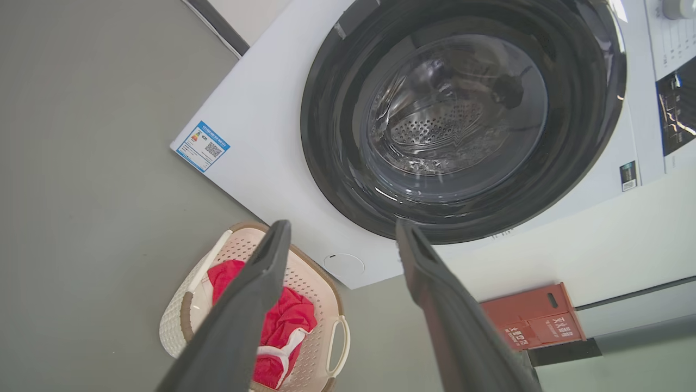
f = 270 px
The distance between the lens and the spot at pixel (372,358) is 759mm.
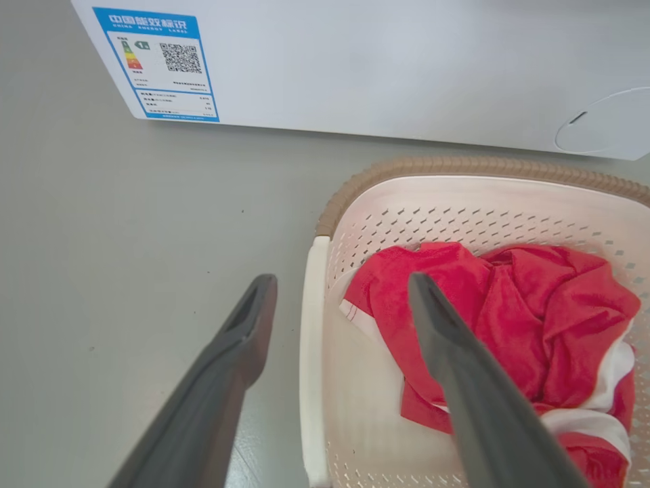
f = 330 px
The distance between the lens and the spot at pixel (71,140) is 384mm.
